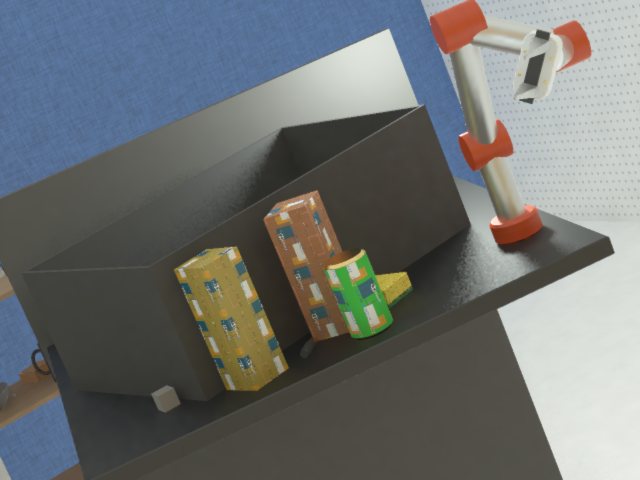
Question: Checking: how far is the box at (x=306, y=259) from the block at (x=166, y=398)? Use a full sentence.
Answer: The direct distance between the box at (x=306, y=259) and the block at (x=166, y=398) works out to 0.29 metres.

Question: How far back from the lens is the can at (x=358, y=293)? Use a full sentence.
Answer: The distance between the lens and the can at (x=358, y=293) is 2.25 metres.

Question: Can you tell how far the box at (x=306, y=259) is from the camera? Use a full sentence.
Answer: From the look of it, the box at (x=306, y=259) is 2.31 metres from the camera.

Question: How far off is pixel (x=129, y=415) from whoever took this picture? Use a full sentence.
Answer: Measured from the camera, pixel (x=129, y=415) is 2.37 metres away.

